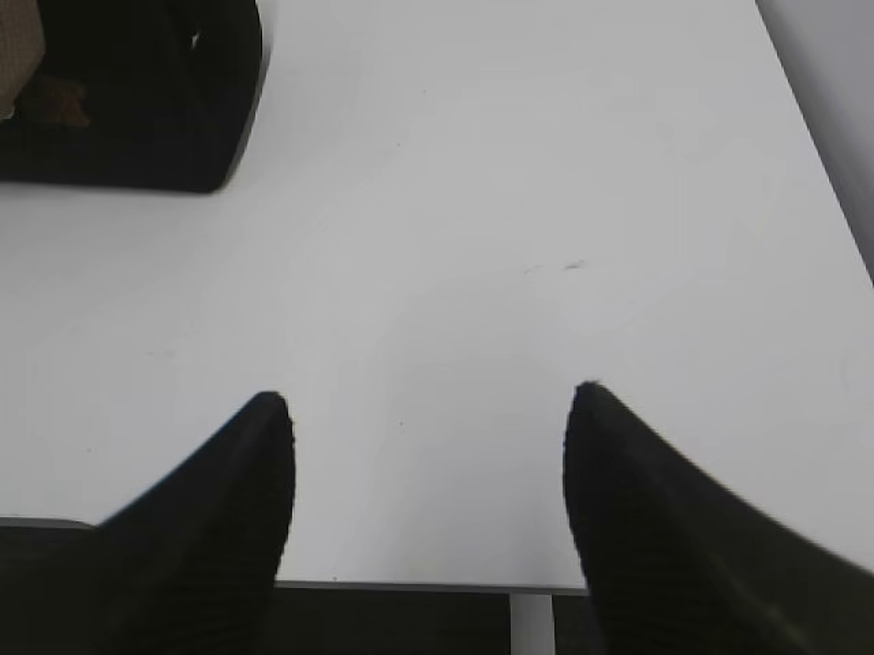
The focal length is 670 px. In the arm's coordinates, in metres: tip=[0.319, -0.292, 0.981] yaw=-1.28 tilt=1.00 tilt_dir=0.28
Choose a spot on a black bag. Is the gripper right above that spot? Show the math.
Black bag: at (138, 96)
Where the gripper would land: (420, 620)
Error right in the image ≈ -0.160 m
Error up in the image ≈ 0.267 m
Image right, in the arm's axes = (cos(yaw), sin(yaw)) = (cos(-1.28), sin(-1.28)) = (0.287, -0.958)
Image up, in the arm's axes = (-sin(yaw), cos(yaw)) = (0.958, 0.287)
Move = error right × image right + error up × image up = -0.160 × (0.287, -0.958) + 0.267 × (0.958, 0.287) = (0.210, 0.230) m
New position = tip + move = (0.319, -0.292) + (0.210, 0.230) = (0.529, -0.062) m
Distance to move = √(0.210² + 0.230²) = 0.311 m
Lined up (within 0.02 m)? 0.311 ≥ 0.02, so no
